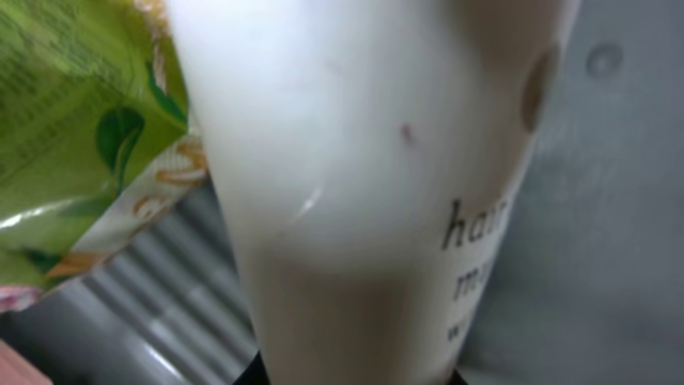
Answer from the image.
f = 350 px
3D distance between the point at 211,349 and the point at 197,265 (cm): 3.4
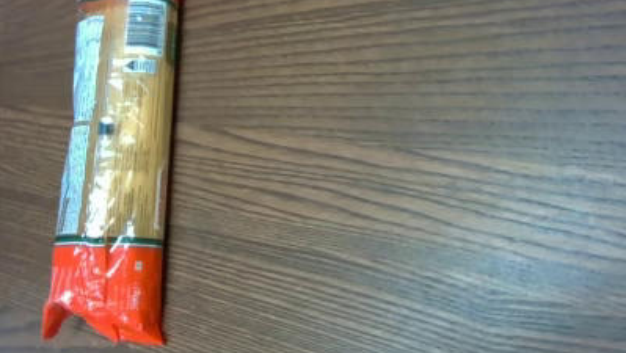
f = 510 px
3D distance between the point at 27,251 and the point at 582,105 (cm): 41.2
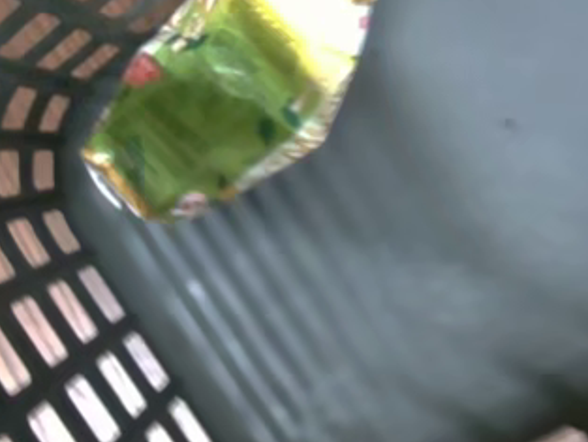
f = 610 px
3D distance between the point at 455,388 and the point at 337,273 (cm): 7.3
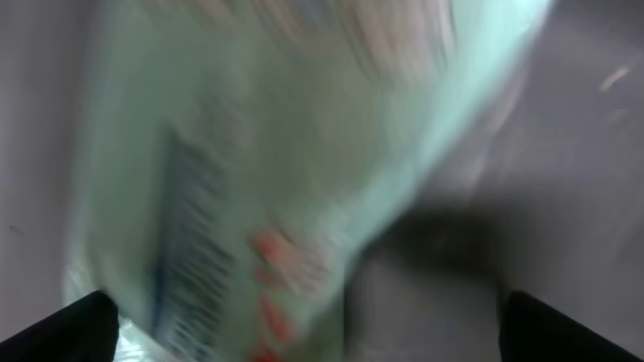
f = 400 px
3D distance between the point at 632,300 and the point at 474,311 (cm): 3.7
